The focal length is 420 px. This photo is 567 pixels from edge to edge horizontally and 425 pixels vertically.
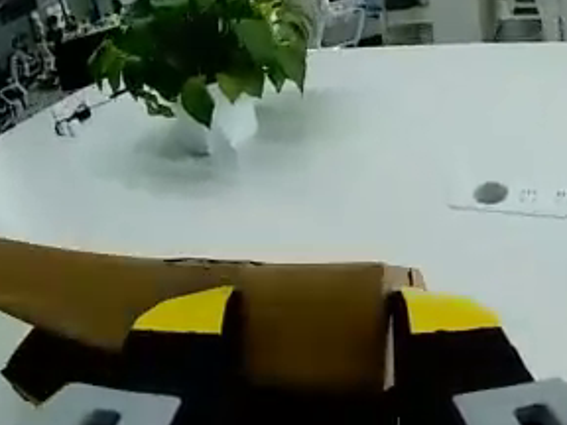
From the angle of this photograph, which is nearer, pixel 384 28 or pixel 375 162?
pixel 375 162

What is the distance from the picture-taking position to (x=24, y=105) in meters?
4.61

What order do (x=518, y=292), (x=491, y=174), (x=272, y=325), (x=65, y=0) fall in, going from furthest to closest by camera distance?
(x=65, y=0) > (x=491, y=174) > (x=518, y=292) > (x=272, y=325)

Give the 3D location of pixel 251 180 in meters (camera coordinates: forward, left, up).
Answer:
(0.607, 0.047, 0.047)

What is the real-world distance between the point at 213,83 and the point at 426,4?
4.19 meters

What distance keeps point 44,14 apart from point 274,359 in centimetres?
655.7

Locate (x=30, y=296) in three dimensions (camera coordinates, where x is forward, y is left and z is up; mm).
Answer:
(178, 125, -49)

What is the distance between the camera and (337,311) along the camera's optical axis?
0.375 ft

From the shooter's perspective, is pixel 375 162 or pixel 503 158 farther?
pixel 375 162

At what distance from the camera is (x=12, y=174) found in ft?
3.04

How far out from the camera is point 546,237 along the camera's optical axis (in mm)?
353

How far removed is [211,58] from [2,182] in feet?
2.38

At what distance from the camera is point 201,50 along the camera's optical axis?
56.7cm

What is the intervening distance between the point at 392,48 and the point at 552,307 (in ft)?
2.73

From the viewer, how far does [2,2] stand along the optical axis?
4.42 m

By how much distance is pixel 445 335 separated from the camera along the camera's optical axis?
8.7cm

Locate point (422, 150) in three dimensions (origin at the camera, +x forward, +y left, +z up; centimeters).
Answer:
(54.6, -19.1, 8.1)

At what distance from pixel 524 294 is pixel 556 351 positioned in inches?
2.63

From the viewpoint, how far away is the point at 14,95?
457.6 centimetres

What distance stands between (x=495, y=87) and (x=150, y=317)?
2.326 ft

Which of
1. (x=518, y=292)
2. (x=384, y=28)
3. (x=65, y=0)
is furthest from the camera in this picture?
(x=65, y=0)

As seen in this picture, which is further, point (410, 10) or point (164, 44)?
point (410, 10)

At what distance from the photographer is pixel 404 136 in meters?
0.59
